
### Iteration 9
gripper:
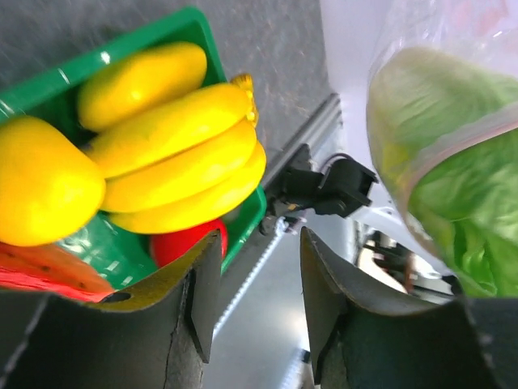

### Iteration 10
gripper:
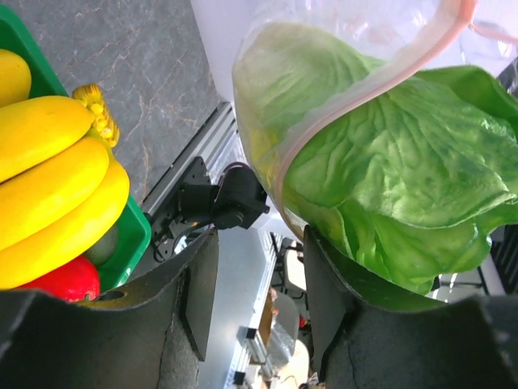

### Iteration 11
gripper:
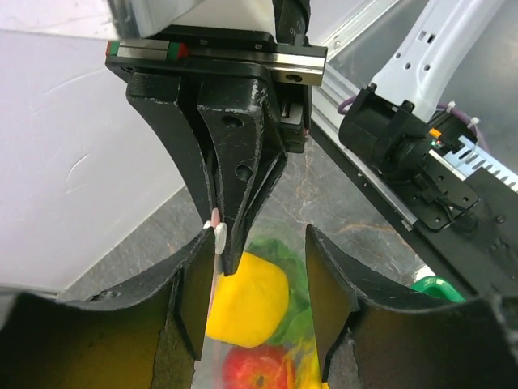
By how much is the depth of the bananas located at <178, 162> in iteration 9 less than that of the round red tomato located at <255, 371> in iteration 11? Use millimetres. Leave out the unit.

60

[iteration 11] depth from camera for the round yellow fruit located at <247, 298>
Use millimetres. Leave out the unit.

232

